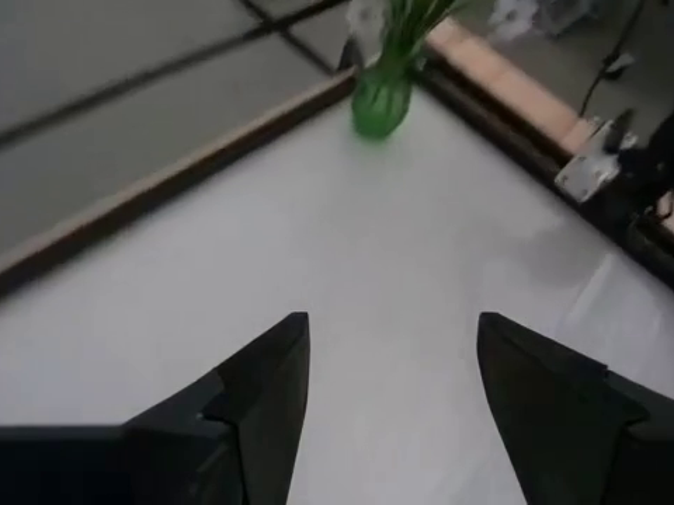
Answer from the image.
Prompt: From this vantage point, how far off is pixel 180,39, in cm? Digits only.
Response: 186.8

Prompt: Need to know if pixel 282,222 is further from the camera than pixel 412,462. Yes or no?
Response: yes

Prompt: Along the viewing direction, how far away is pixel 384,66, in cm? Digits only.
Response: 52.1

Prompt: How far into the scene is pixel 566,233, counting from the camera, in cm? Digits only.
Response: 58.4

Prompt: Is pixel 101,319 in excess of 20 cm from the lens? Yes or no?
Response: yes

